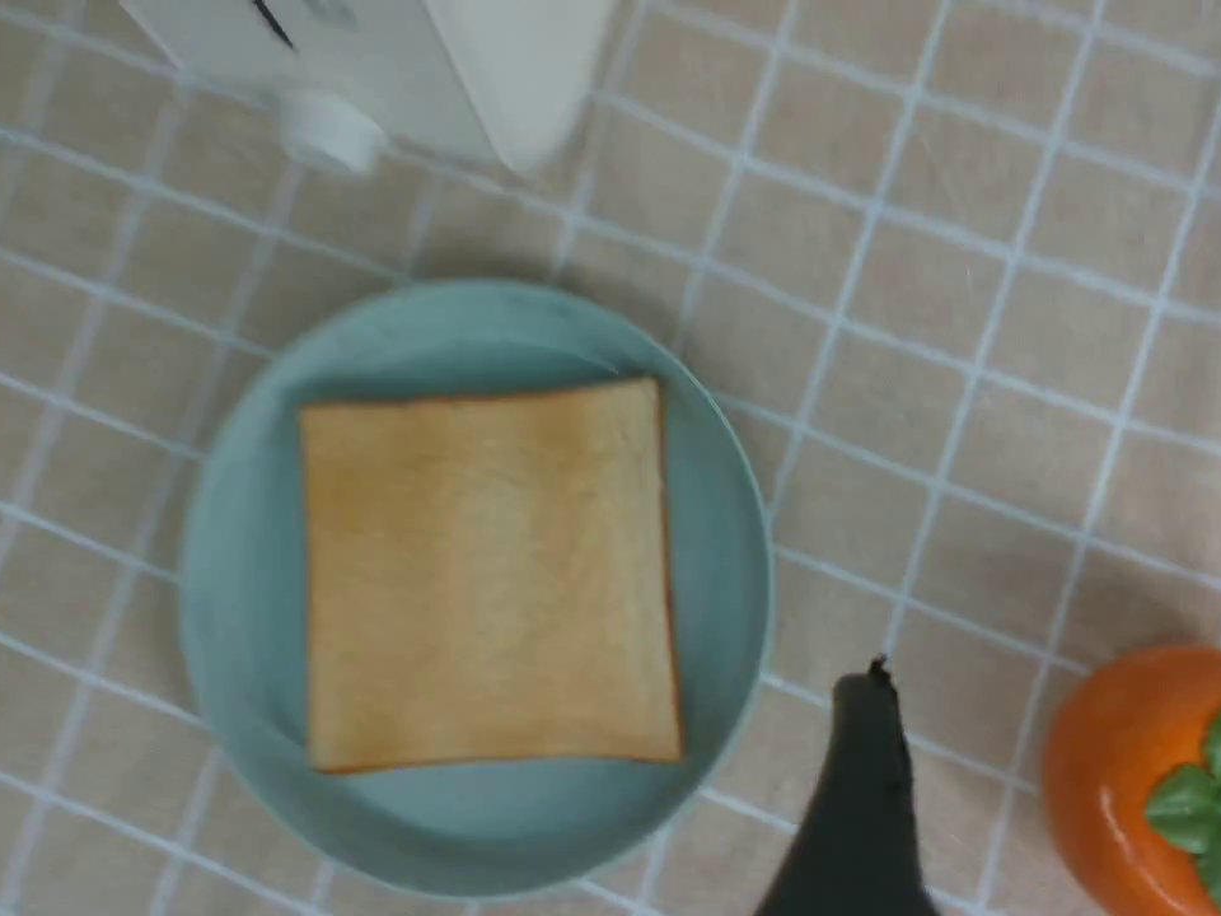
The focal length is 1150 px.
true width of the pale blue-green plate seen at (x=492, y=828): 7.3 inches
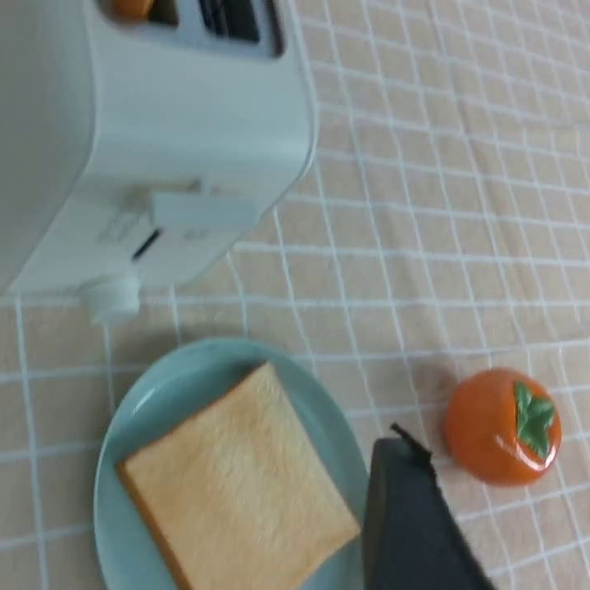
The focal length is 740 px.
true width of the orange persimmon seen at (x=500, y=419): 3.3 inches
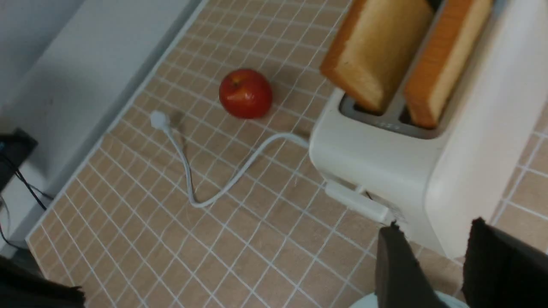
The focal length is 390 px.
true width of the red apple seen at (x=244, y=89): 3.2 inches
